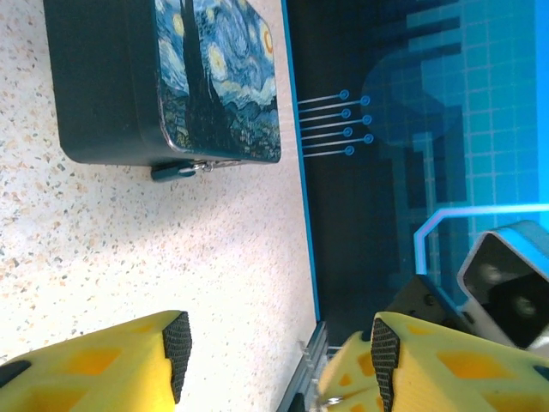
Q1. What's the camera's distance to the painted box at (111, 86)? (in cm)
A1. The painted box at (111, 86) is at a depth of 17.1 cm.

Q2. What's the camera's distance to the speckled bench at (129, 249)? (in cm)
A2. The speckled bench at (129, 249) is at a depth of 23.1 cm.

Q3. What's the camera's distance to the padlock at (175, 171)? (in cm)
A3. The padlock at (175, 171) is at a depth of 24.9 cm.

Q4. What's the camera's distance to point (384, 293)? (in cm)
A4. Point (384, 293) is at a depth of 69.4 cm.

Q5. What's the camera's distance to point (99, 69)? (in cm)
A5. Point (99, 69) is at a depth of 17.3 cm.

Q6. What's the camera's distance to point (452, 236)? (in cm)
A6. Point (452, 236) is at a depth of 63.3 cm.

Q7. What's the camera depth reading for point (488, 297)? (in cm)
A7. Looking through the camera, point (488, 297) is about 16.3 cm away.

